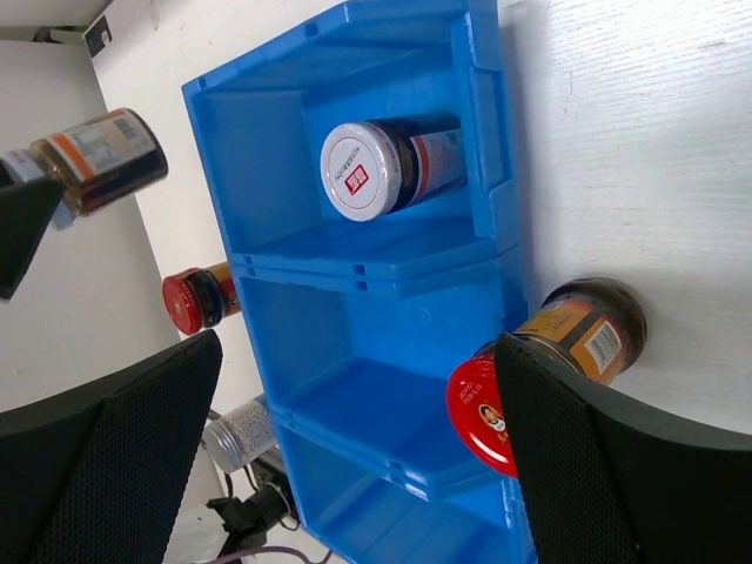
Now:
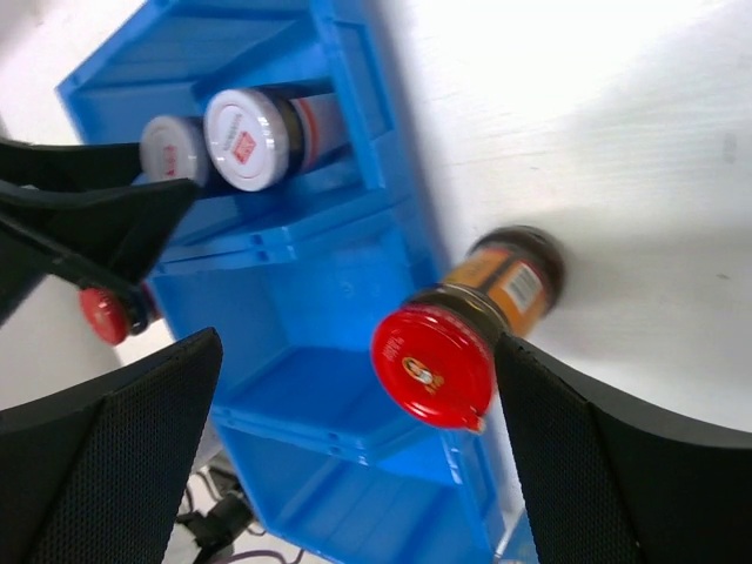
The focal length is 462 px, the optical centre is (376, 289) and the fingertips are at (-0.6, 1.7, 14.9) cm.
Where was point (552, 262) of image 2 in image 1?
[634, 319]
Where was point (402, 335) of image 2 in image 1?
[481, 382]
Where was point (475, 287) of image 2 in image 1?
[557, 341]
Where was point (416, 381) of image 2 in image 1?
[490, 428]
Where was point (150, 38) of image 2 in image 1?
[288, 58]
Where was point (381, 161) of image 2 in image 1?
[495, 212]
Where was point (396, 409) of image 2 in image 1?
[465, 451]
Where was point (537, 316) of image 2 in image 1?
[615, 374]
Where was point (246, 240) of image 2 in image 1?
[347, 267]
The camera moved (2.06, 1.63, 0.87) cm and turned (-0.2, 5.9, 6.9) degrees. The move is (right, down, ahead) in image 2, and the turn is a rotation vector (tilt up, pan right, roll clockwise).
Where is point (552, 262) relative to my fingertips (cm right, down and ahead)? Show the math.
Same point in image 1: (634, 319)
Lens distortion: small
Corrected for the turn = (634, 319) rotated by (0.2, -5.9, -6.9) degrees = (576, 289)
Shift in y = 289 - 262 = 27 px
Pixels from centre = 289 - 289 = 0 px
Depth = (focal length * move down - pixels from centre * move ahead) / shift = (462 * 1.63 - 0 * 0.87) / 27 = (753.06 - 0) / 27 = 753.06 / 27 = 27.9 cm
Right of the camera = (x - centre x) * depth / focal length = (552 - 376) * 27.9 / 462 = 10.6 cm
Down from the camera = (y - centre y) * depth / focal length = (262 - 289) * 27.9 / 462 = -1.6 cm
From the fingertips = (right, down, depth) - fingertips = (10.6, -1.6, 27.9) - (-0.6, 1.7, 14.9) = (11.2, -3.3, 13.0) cm
Between the fingers? no
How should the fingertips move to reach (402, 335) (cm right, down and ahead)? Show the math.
Same point in image 1: (481, 382)
Lens distortion: small
Corrected for the turn = (481, 382) rotated by (0.2, -5.9, -6.9) degrees = (442, 368)
Shift in x = 442 - 402 = 40 px
Pixels from centre = 442 - 376 = 66 px
Depth = (focal length * move right - pixels from centre * move ahead) / shift = (462 * 2.06 - 66 * 0.87) / 40 = (951.72 - 57.42) / 40 = 894.3 / 40 = 22.4 cm
Right of the camera = (x - centre x) * depth / focal length = (402 - 376) * 22.4 / 462 = 1.3 cm
Down from the camera = (y - centre y) * depth / focal length = (335 - 289) * 22.4 / 462 = 2.2 cm
From the fingertips = (right, down, depth) - fingertips = (1.3, 2.2, 22.4) - (-0.6, 1.7, 14.9) = (1.9, 0.5, 7.5) cm
Between the fingers? no
